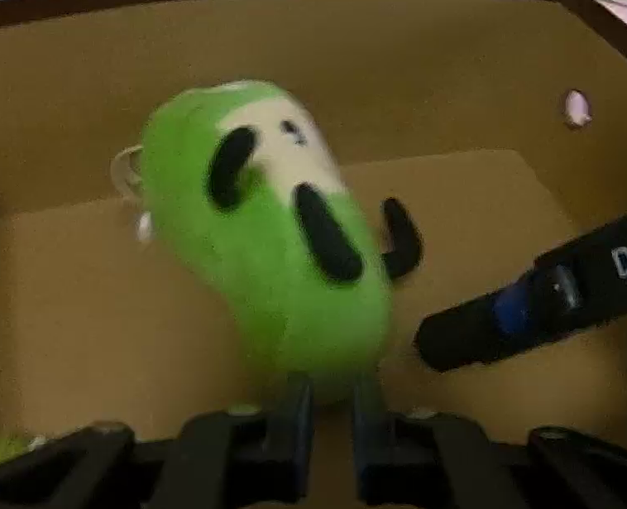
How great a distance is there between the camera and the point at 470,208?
311mm

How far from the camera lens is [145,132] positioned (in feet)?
0.872

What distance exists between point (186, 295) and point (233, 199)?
65 mm

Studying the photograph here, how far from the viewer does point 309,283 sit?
190 mm

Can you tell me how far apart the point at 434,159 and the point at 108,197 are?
0.174m

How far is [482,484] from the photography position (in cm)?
7.5

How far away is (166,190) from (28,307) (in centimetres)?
8.0

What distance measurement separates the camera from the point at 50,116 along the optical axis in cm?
24.7

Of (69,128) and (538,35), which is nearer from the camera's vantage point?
(69,128)

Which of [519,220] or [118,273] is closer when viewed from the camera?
[118,273]

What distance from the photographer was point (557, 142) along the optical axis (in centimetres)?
31.5

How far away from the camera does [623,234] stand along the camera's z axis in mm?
116

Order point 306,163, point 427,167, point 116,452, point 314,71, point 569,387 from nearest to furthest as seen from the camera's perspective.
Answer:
point 116,452
point 306,163
point 569,387
point 314,71
point 427,167

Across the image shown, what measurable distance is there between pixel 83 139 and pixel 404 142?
164 mm

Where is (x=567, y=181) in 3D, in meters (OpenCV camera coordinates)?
(0.137, -0.039, 0.313)

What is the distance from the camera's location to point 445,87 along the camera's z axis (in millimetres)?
304

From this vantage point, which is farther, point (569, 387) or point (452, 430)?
point (569, 387)

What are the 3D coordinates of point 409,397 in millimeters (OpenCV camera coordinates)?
(36, 55, 230)

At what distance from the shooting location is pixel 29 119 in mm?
245

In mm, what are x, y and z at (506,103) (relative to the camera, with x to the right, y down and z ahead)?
(106, -83, 321)

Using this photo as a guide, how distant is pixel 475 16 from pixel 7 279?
0.825 feet

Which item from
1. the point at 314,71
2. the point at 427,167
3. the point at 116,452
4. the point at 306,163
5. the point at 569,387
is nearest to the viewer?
the point at 116,452

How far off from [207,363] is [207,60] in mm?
128
